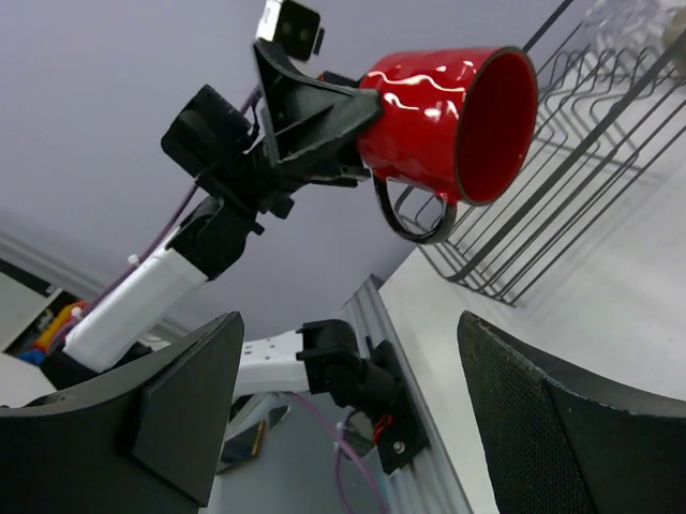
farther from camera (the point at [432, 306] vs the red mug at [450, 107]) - the point at [432, 306]
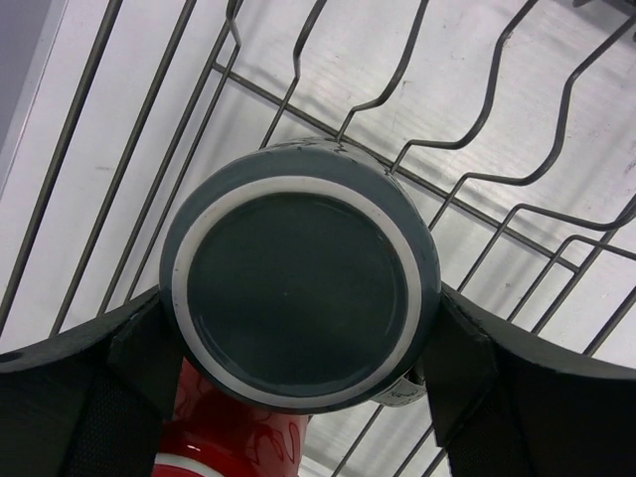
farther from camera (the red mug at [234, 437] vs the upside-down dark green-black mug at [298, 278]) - the red mug
